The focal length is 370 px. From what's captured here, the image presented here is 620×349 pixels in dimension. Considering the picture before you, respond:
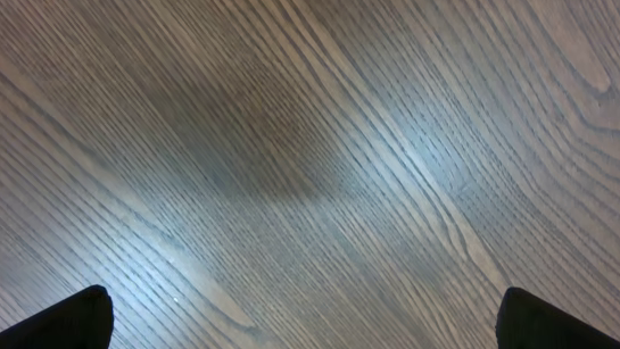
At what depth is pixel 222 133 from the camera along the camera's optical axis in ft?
0.76

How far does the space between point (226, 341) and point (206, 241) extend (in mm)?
78

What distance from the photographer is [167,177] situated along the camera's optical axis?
23.7 centimetres

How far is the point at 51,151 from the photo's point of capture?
0.23m

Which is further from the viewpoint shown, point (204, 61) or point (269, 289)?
point (269, 289)

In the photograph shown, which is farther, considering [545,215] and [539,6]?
[545,215]

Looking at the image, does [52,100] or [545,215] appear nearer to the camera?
[52,100]

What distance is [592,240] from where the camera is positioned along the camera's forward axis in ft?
0.85

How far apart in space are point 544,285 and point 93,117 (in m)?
0.33

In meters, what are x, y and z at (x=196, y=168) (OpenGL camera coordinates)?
(-0.073, 0.004, -0.236)

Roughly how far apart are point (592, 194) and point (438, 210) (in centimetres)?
10.5

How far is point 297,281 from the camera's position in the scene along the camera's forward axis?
25.6 centimetres

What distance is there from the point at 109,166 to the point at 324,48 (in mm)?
156

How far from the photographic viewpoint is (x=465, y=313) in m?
0.27

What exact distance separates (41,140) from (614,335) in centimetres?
42.4

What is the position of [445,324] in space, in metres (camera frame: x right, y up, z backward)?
(0.098, -0.109, -0.268)

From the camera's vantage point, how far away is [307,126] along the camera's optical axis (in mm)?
234

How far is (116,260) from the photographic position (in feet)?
0.81

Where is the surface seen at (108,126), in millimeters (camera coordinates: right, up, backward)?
(-127, 30, -229)

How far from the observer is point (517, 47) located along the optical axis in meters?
0.23

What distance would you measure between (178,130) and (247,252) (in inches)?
3.66
